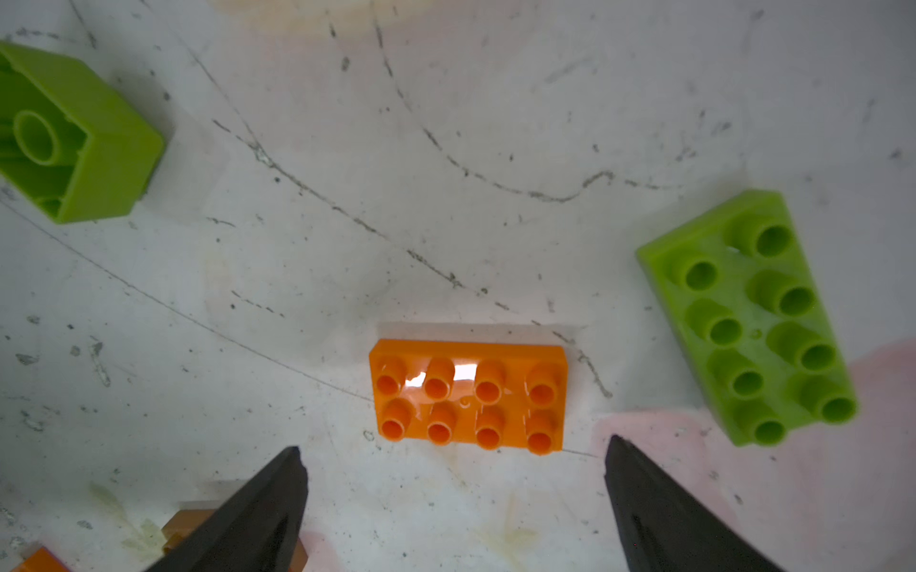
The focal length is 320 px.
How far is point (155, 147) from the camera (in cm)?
10.1
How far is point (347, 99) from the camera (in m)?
0.093
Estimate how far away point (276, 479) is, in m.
0.083
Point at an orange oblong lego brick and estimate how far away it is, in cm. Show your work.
Position in the image: (484, 394)
Edges: (465, 442), (469, 343)
Size in pixels = √((469 − 465)² + (442 − 343)²) = 99 px
True size ≈ 3.3 cm
Distance = focal length × true size / size in pixels = 320 × 3.3 / 99 = 10.7 cm
